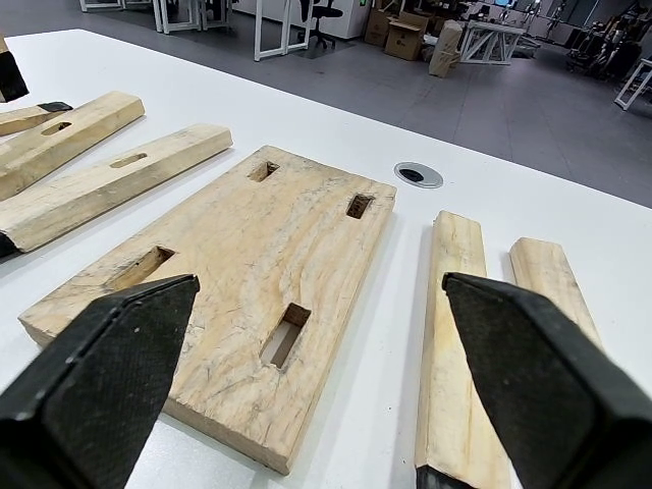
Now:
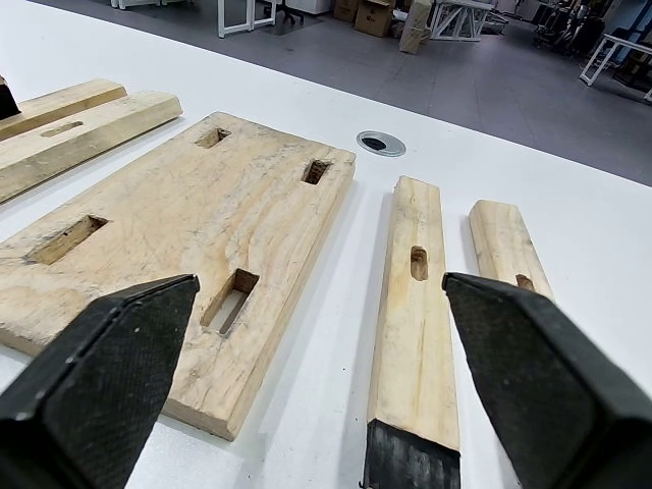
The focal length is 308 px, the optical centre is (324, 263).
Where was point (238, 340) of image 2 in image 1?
[295, 376]
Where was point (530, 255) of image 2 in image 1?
[576, 298]
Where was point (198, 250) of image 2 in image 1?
[254, 283]
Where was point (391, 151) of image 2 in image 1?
[428, 183]
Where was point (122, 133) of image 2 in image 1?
[181, 165]
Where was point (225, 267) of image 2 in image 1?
[280, 301]
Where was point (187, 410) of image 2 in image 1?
[251, 443]
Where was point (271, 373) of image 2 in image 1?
[320, 407]
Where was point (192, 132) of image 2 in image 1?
[245, 166]
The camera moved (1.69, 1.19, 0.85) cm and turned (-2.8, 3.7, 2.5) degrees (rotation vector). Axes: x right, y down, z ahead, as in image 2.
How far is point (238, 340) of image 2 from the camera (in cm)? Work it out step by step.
Same point in image 1: (295, 376)
Lens distortion: small
With the camera's turn undone = (295, 376) rotated by (2.8, -3.7, -2.5) degrees = (280, 362)
Disparity in x = 280 - 238 = 42 px
Pixels from centre = 280 - 324 = -44 px
Depth = (focal length * move right - pixels from centre * move ahead) / disparity = (308 * 1.69 - (-44) * 0.85) / 42 = (520.52 - (-37.4)) / 42 = 557.92 / 42 = 13.3 cm
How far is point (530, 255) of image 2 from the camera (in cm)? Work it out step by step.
Same point in image 1: (576, 298)
Lens distortion: small
With the camera's turn undone = (576, 298) rotated by (2.8, -3.7, -2.5) degrees = (545, 271)
Disparity in y = 271 - 255 = 16 px
Pixels from centre = 271 - 263 = 8 px
Depth = (focal length * move down - pixels from centre * move ahead) / disparity = (308 * 1.19 - 8 * 0.85) / 16 = (366.52 - 6.8) / 16 = 359.72 / 16 = 22.5 cm
